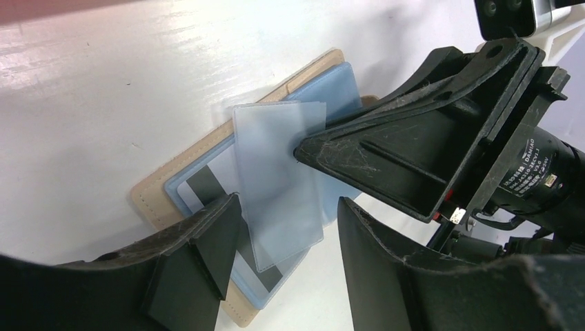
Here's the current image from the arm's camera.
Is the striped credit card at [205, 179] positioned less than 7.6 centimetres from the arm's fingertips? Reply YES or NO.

YES

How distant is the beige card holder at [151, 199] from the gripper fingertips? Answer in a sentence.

The separation between the fingertips and the beige card holder at [151, 199] measures 6.3 centimetres.

